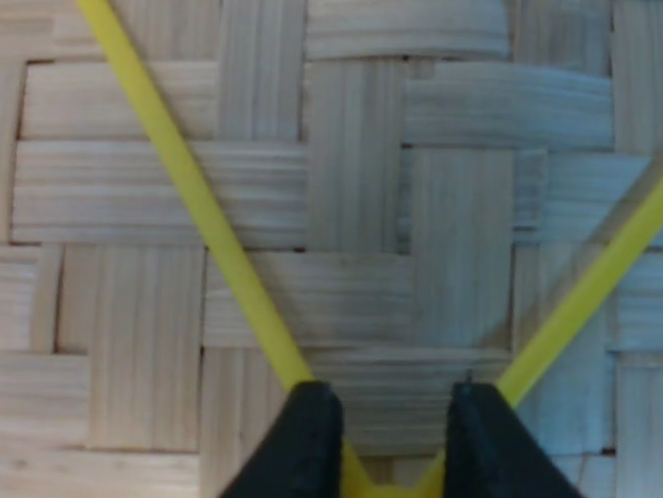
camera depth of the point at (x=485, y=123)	11.9 centimeters
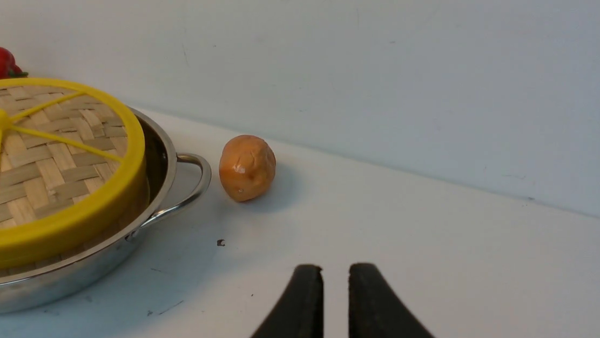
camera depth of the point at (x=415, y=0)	51.6 centimeters
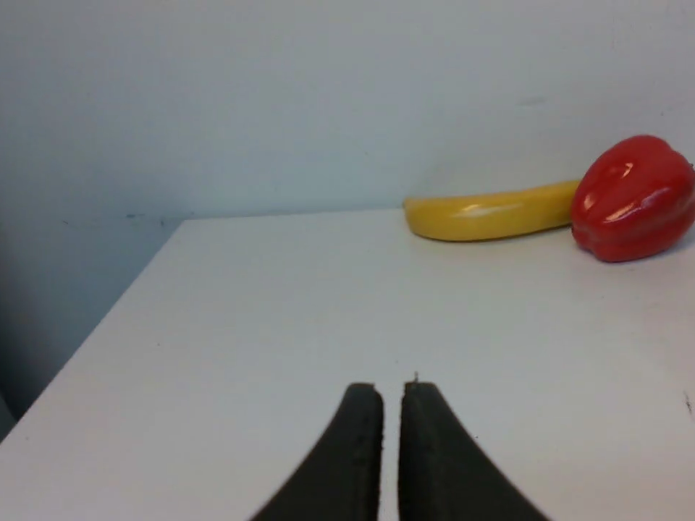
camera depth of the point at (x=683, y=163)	44.8 centimeters
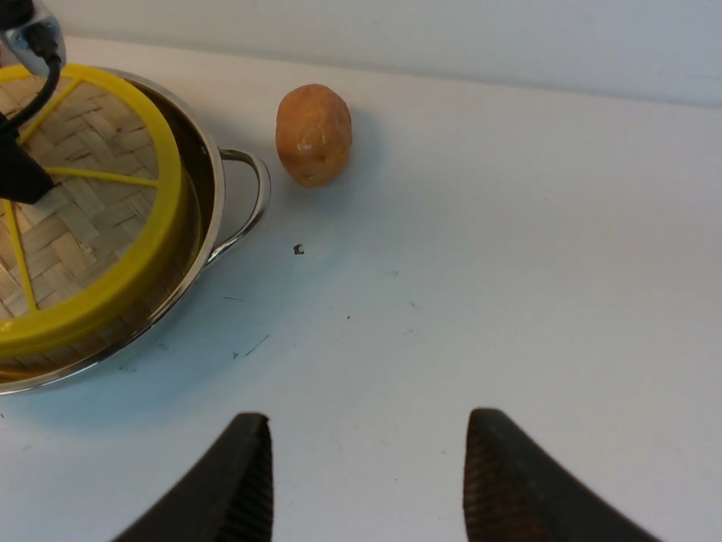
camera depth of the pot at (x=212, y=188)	48.8 centimeters
